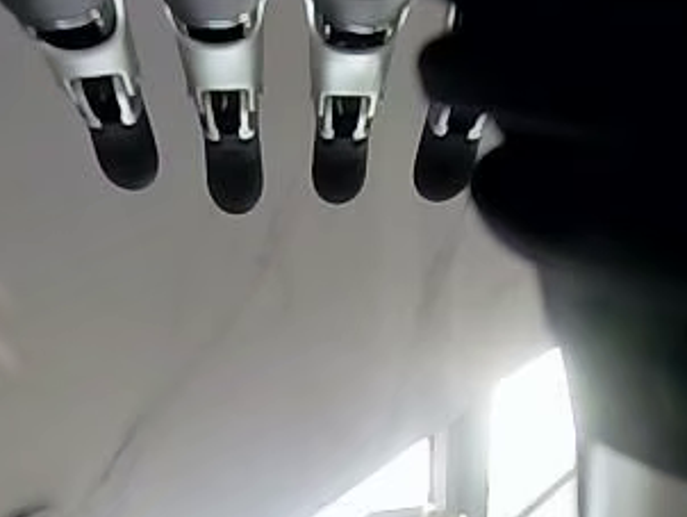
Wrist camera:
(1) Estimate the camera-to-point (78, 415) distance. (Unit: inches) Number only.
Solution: 29.5
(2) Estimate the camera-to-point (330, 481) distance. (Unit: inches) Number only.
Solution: 42.1
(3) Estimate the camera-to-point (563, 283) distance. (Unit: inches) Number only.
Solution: 2.5
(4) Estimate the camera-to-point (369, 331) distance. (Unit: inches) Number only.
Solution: 40.6
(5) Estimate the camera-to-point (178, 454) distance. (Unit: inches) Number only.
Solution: 33.6
